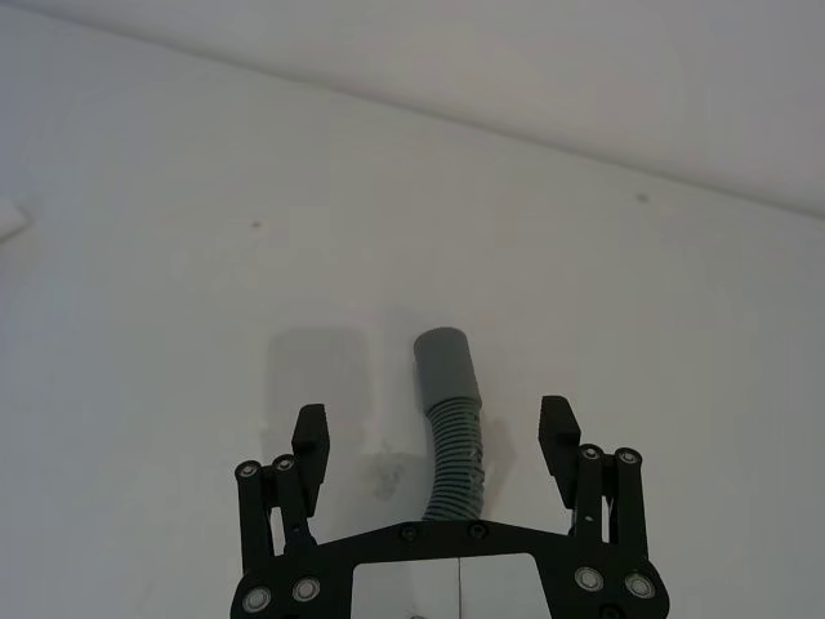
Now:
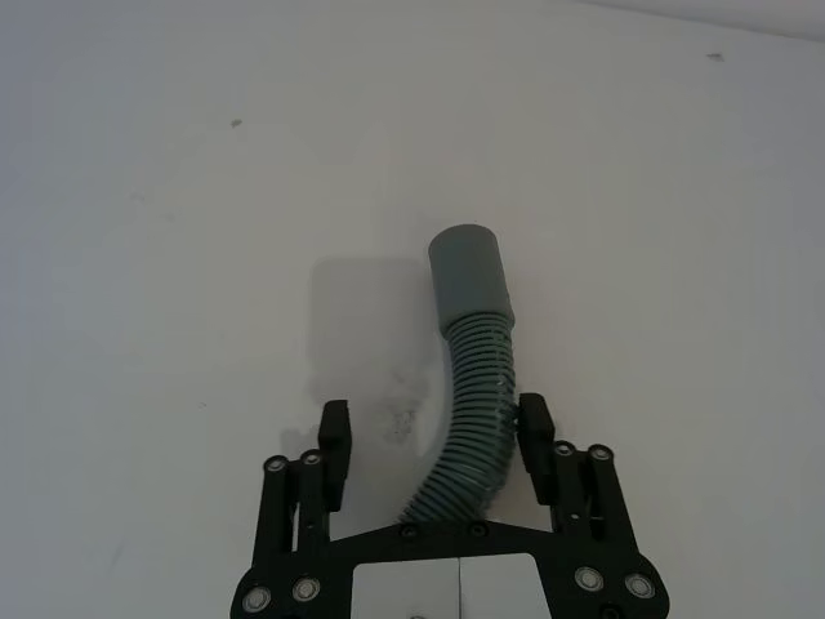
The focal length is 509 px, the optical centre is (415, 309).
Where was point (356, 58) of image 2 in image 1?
[360, 180]
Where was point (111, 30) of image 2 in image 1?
[158, 141]
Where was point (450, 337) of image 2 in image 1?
[432, 416]
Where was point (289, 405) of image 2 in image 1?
hidden
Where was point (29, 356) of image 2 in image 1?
[73, 414]
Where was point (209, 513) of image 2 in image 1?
[225, 556]
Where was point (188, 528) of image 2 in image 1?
[207, 567]
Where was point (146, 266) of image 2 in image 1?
[178, 342]
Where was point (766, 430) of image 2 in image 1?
[674, 499]
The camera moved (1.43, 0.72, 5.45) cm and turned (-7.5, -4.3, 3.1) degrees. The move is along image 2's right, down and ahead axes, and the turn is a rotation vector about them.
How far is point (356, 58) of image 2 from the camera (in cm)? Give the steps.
In image 1: (360, 180)
Lens distortion: small
Corrected for the turn = (360, 180) rotated by (7.5, 4.3, -3.1) degrees = (388, 110)
Shift in y = 110 - 58 = 52 px
Pixels from centre = 110 - 309 = -199 px
Depth = (focal length * move down - pixels from centre * move ahead) / shift = (509 * 0.72 - (-199) * 5.45) / 52 = (366.48 - (-1084.55)) / 52 = 1451.03 / 52 = 27.9 cm
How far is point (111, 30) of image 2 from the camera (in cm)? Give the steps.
In image 1: (158, 141)
Lens distortion: small
Corrected for the turn = (158, 141) rotated by (7.5, 4.3, -3.1) degrees = (182, 85)
Shift in x = 182 - 111 = 71 px
Pixels from centre = 182 - 415 = -233 px
Depth = (focal length * move right - pixels from centre * move ahead) / shift = (509 * 1.43 - (-233) * 5.45) / 71 = (727.87 - (-1269.85)) / 71 = 1997.72 / 71 = 28.1 cm
